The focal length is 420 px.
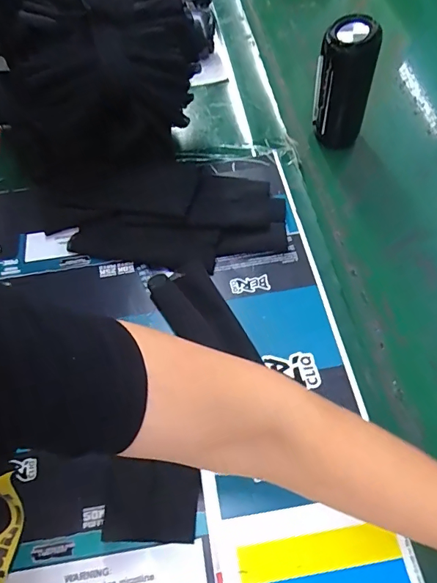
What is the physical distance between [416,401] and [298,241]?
8.02 inches

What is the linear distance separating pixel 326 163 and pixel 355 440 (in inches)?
15.33

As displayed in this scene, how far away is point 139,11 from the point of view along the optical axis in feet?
1.35

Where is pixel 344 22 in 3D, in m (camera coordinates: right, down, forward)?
(0.135, -0.286, 0.455)

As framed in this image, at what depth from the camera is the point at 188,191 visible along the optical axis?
1.631 feet

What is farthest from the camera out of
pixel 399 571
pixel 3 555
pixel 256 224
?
pixel 256 224

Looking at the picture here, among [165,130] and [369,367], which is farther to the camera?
[165,130]

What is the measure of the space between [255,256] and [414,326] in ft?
0.60

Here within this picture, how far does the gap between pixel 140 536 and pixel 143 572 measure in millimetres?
25

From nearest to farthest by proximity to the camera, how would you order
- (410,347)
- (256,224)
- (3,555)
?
(3,555) < (410,347) < (256,224)

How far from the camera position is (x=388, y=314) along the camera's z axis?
0.45 meters

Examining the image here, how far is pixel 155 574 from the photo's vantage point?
328 millimetres

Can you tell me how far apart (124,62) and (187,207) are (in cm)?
15.7

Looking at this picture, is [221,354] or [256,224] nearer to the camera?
[221,354]

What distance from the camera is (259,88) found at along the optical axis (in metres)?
0.58

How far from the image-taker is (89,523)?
0.35 metres

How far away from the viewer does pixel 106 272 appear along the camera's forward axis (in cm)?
47.0

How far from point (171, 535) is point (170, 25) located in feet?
1.55

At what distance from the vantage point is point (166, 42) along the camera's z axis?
0.43 meters

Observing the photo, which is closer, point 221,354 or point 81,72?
point 221,354

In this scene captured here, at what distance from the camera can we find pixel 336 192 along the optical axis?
20.64 inches

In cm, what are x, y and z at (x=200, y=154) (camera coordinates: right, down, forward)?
(-2.3, -17.7, 55.0)

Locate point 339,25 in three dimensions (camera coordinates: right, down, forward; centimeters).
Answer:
(13.0, -28.4, 45.7)
